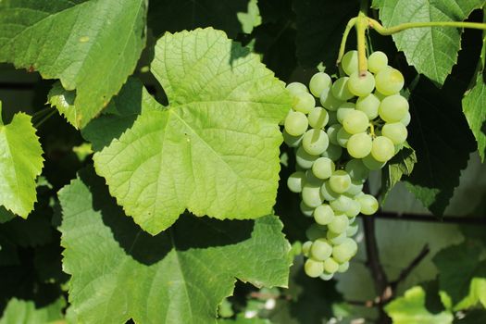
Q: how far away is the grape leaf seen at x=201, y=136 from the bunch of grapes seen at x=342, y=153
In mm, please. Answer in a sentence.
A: It comes to 94 mm.
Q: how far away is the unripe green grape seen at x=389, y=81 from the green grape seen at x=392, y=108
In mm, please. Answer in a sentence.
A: It comes to 16 mm.
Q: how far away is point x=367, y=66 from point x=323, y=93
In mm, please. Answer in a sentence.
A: It comes to 34 mm.
